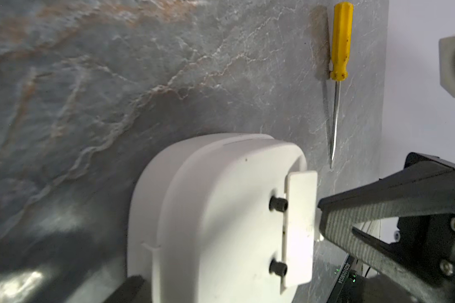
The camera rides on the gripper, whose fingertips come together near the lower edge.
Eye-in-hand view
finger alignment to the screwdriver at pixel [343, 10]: right by 8.3 centimeters, up by 6.4 centimeters
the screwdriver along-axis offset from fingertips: 21.6 centimeters
